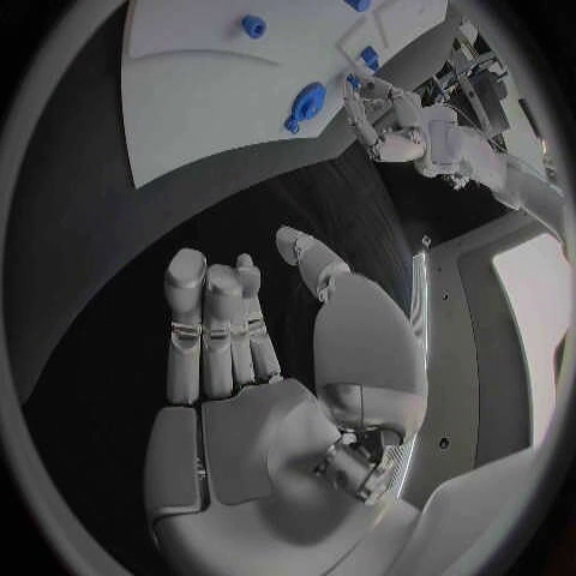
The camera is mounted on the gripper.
Input: Work out how far the surface at (x=234, y=167) is from the camera's viewpoint. Reply in plain English.
Output: Somewhere near 25.2 cm.
Input: Is the surface at (x=289, y=118) set back farther from the camera than the surface at (x=184, y=360)?
Output: yes
Input: Could you estimate how far the surface at (x=237, y=183) is from the camera? Reply in plain English.
Output: It's roughly 29.8 cm from the lens.
Input: Checking: how far is the surface at (x=220, y=133) from my camera right now? Reply in plain English.
Output: 14.7 cm from the camera.
Input: From the camera's point of view, which is nearer: the surface at (x=319, y=115) or the surface at (x=198, y=169)? Reply in plain English.
Output: The surface at (x=198, y=169) is in front.
